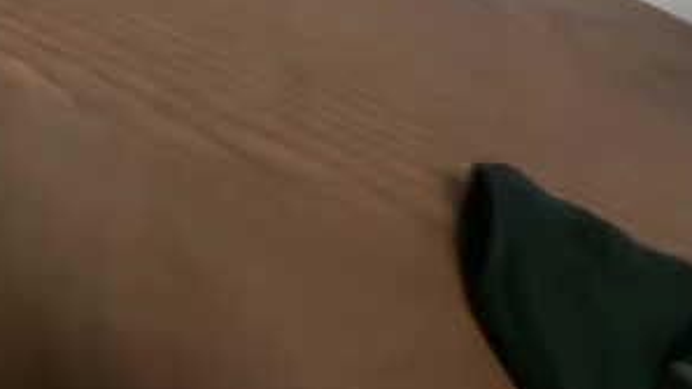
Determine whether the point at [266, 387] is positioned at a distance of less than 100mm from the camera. no
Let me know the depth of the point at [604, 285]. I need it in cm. about 35.6cm
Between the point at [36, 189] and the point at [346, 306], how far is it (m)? about 0.125m
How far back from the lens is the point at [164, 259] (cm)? about 27.3cm
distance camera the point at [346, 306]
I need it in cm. about 30.1cm
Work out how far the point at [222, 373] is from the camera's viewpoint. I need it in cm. about 25.7cm
